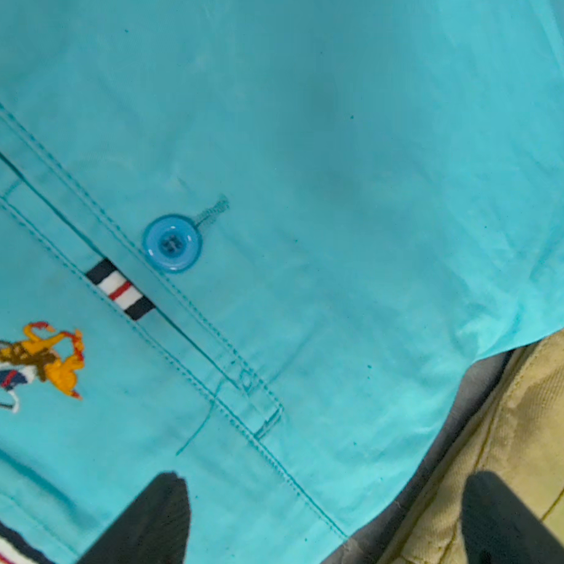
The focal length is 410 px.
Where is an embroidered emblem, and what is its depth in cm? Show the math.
Position in the image: (28, 360)
Endpoints: (7, 341), (17, 412)
Apparent size = √((17 - 7)² + (412 - 341)²) = 72 px
Actual size ≈ 2.0 cm
Distance from the camera = focal length · actual size / apparent size = 410 · 2.0 / 72 = 11.4 cm
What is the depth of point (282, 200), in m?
0.136
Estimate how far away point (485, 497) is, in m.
0.085
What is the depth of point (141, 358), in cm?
12.6
